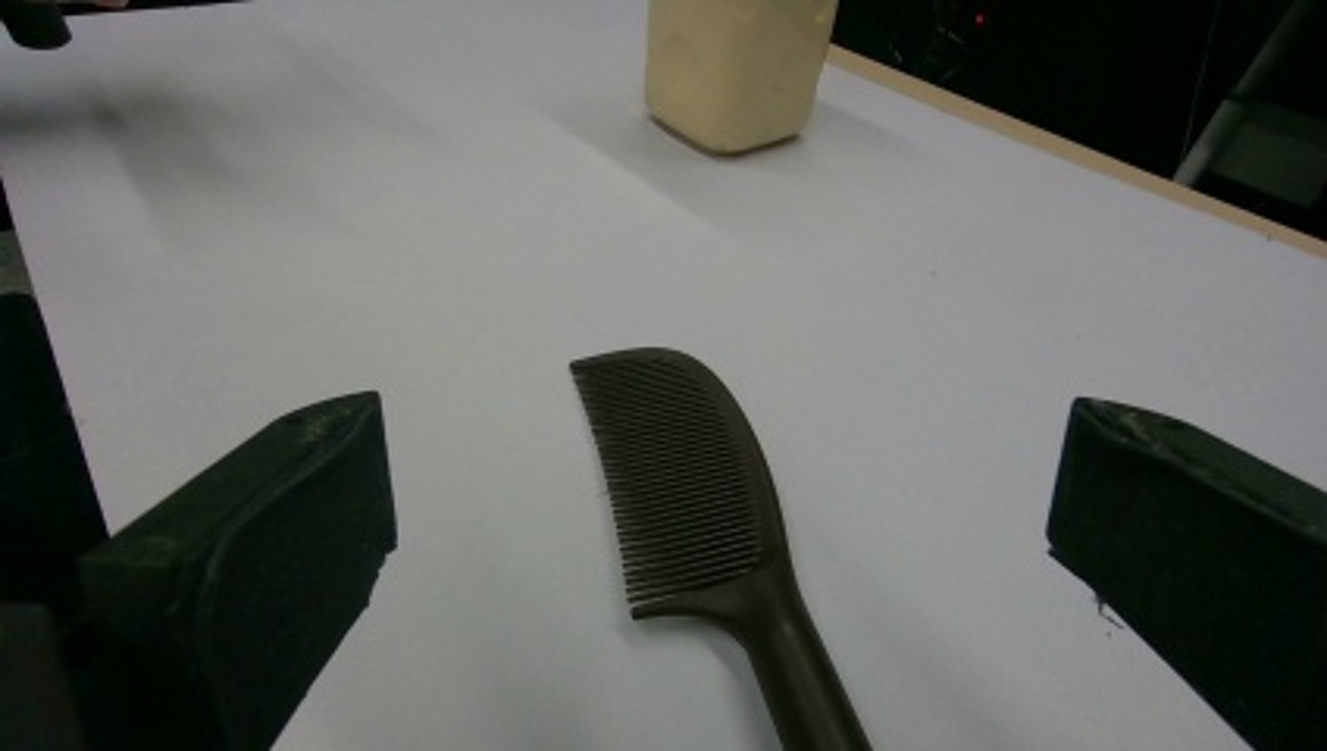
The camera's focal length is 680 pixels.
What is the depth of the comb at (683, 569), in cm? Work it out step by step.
Actual span ≈ 4.7 cm
Edges: (627, 590), (782, 533)
Apparent span = √((782 − 627)² + (590 − 533)²) = 165 px
Depth = focal length × actual span / apparent span = 680 × 4.7 / 165 = 19.4 cm
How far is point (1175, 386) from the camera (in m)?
0.270
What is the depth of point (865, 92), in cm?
47.7
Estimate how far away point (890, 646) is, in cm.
18.2
